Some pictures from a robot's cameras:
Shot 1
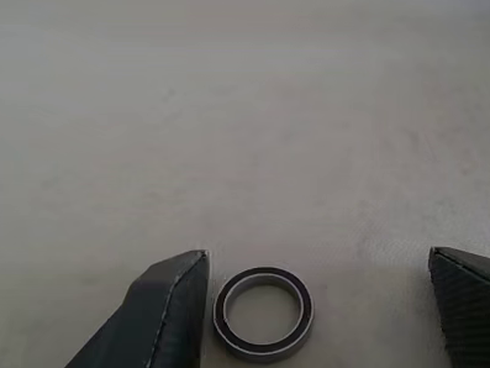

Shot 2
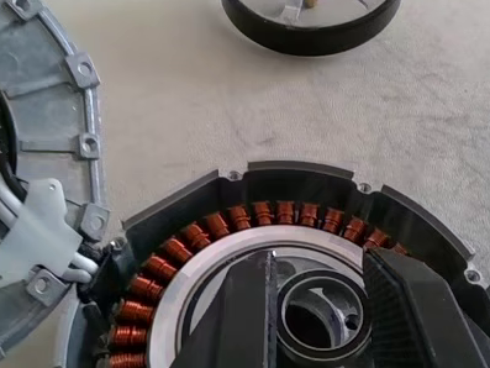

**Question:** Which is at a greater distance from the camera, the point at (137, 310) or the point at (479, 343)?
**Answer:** the point at (137, 310)

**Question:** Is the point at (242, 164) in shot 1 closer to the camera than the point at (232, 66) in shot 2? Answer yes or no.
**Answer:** yes

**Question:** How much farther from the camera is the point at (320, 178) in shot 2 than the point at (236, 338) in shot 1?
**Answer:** 29 millimeters

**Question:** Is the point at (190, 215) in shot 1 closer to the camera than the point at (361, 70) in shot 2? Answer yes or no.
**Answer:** yes

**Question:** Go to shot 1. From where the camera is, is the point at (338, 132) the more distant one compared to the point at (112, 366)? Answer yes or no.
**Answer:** yes

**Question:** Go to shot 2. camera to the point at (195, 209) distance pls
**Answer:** 122 millimeters

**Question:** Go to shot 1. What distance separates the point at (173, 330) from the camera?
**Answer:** 76 millimeters

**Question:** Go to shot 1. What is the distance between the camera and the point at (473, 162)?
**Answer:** 130 millimeters

